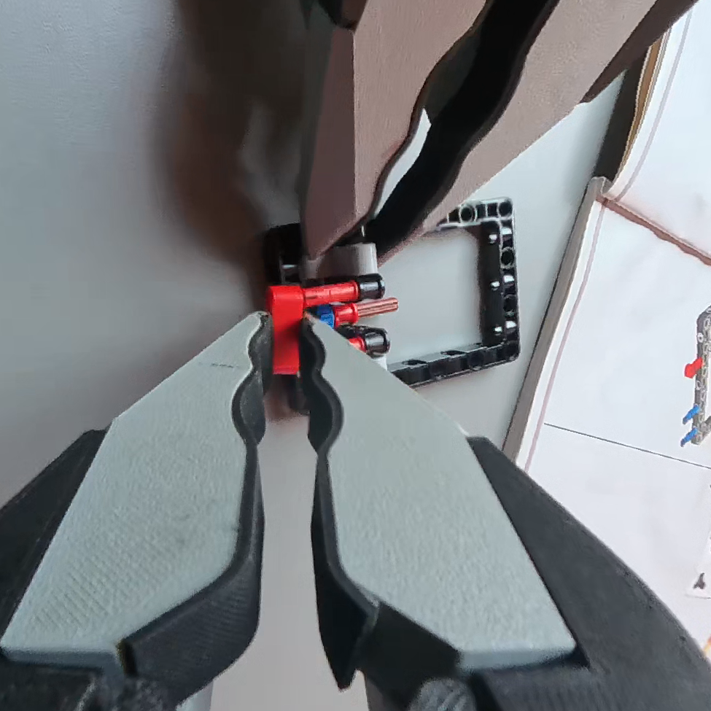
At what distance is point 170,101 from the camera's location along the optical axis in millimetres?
154

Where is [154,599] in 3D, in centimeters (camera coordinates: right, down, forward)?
(-2.4, 2.9, 6.5)

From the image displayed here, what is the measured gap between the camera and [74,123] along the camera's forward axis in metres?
0.14

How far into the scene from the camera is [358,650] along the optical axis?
7.1cm

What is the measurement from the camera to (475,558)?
76 mm

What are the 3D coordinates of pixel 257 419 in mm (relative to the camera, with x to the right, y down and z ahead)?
(-19, 13, 109)

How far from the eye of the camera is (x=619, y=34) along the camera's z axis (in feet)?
0.45

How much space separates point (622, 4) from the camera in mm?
130

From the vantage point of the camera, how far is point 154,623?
0.06 metres

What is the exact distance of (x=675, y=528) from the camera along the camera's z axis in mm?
283

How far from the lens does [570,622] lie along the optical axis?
6.9 cm
